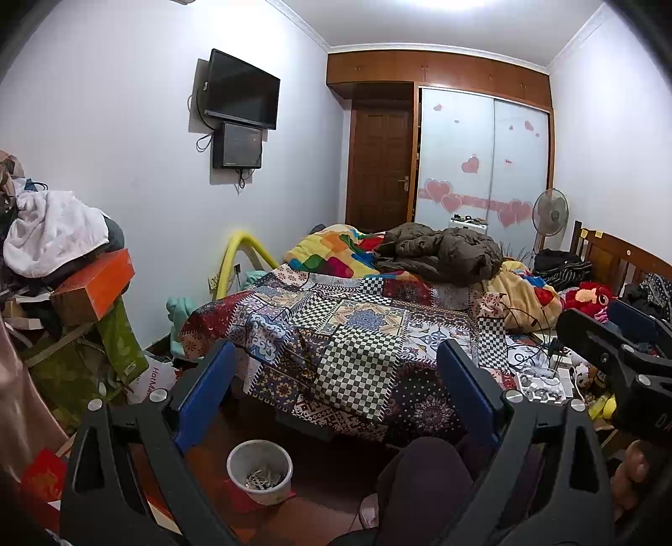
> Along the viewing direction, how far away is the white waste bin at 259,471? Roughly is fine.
~63 cm
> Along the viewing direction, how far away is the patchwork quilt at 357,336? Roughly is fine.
~71 cm
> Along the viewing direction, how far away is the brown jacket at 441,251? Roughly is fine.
~95 cm
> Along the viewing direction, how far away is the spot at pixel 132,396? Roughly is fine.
~71 cm
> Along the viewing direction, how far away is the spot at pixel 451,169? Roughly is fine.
~228 cm
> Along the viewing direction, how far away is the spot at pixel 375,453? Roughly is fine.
~77 cm
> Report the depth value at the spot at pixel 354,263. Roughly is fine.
~122 cm
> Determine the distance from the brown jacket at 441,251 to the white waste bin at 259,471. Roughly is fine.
~103 cm
